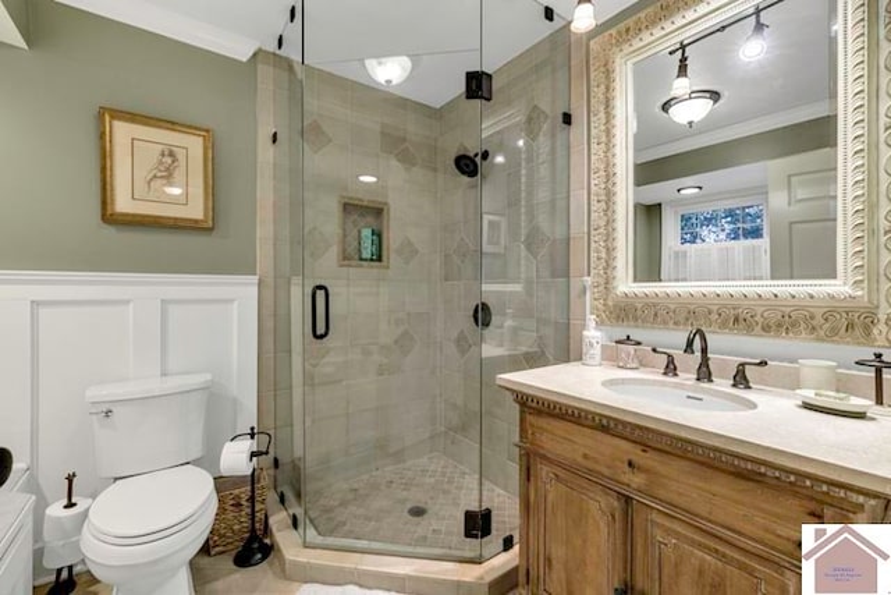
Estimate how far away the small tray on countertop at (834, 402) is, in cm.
98.0
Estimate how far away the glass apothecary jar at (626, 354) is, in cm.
159.1
